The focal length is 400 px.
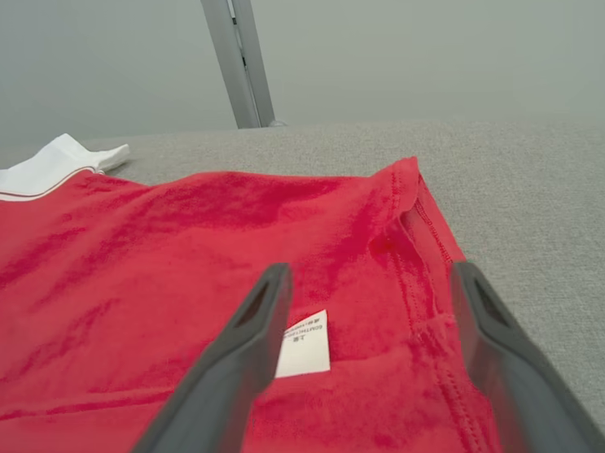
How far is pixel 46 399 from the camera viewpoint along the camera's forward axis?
0.657 ft

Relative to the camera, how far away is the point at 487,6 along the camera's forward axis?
590mm

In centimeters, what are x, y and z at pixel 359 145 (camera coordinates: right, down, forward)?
(5.2, -7.4, 36.4)

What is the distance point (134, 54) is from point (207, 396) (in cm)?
77.1

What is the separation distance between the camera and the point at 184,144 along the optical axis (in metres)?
0.41

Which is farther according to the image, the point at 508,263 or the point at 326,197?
the point at 326,197

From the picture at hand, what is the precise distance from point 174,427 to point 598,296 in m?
0.22

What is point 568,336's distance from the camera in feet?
0.59

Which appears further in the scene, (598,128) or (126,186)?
(598,128)

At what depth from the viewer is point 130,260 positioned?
26.3 cm

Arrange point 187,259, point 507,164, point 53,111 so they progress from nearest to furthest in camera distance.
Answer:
point 187,259
point 507,164
point 53,111

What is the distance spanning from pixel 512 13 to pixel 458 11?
0.275 ft

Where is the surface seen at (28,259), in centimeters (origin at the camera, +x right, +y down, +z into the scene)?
(-17.2, 2.1, 27.2)

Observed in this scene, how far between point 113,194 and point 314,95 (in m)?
0.49

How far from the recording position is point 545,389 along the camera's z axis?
63 millimetres

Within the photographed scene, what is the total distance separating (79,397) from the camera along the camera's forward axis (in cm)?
19.6

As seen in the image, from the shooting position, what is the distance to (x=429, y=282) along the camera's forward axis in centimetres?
21.2

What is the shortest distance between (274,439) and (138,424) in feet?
0.20

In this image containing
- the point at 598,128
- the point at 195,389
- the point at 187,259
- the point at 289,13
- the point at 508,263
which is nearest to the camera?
the point at 195,389

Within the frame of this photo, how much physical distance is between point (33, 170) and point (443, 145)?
1.182 feet

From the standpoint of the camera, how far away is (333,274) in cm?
23.1

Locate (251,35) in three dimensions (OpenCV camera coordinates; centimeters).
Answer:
(-8.2, -31.2, 68.2)

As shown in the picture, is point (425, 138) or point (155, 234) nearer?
point (155, 234)
